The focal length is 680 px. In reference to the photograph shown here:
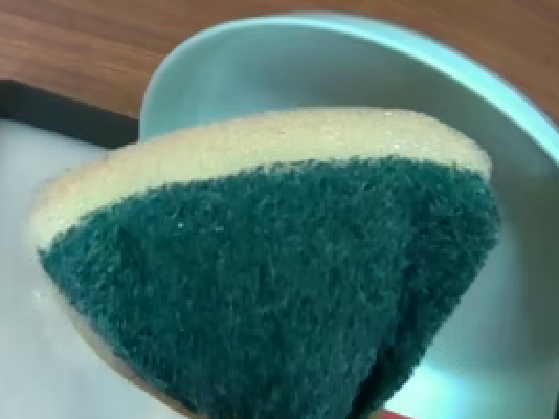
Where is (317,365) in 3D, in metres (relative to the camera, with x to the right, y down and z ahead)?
(0.004, 0.018, 0.078)

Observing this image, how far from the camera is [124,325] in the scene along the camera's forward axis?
0.077m

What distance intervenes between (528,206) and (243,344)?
128 millimetres

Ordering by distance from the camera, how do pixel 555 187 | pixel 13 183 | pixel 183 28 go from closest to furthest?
pixel 555 187
pixel 13 183
pixel 183 28

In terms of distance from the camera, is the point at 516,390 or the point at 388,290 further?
the point at 516,390

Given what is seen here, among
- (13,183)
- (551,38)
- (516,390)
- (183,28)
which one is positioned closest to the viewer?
(516,390)

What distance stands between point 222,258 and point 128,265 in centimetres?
1.1

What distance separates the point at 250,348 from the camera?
0.077m

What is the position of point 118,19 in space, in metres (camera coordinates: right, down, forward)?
(-0.094, -0.111, 0.403)

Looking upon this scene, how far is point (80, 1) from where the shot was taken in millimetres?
396

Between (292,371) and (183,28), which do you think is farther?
(183,28)

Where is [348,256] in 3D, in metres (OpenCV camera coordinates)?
(0.008, 0.005, 0.076)

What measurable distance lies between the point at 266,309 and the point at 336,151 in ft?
0.063

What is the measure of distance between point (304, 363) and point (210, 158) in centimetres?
2.6

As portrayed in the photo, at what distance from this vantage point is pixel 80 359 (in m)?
0.356

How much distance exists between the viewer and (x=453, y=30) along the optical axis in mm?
507

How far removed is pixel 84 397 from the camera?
35.3 centimetres

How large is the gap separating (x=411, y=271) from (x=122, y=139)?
31.6 cm

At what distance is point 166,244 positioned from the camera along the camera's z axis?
0.249ft

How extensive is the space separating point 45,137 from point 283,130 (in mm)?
319

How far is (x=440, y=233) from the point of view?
79 mm

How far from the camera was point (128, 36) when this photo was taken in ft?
1.327

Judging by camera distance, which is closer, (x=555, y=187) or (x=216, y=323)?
(x=216, y=323)
